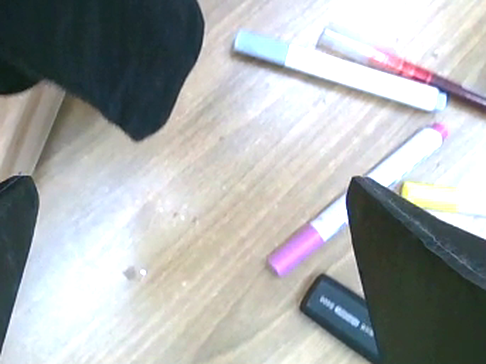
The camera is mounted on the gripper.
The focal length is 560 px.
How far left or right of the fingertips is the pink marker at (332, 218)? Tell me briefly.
70 mm right.
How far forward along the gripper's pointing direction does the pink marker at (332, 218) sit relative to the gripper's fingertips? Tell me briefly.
I'd say 68 mm.
